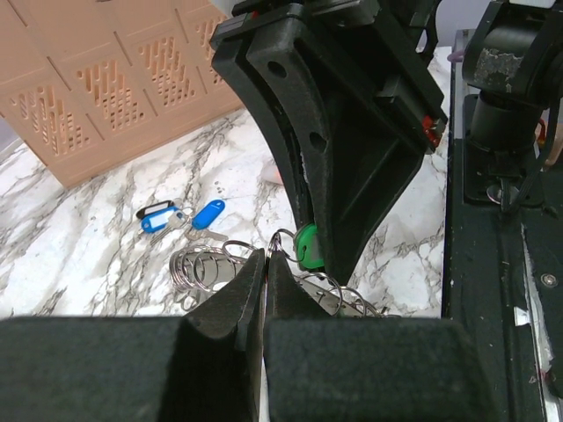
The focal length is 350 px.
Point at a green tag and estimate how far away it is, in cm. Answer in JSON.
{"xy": [308, 246], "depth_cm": 16.8}
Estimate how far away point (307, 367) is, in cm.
3.1
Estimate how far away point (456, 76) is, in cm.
51.0
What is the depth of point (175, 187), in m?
0.455
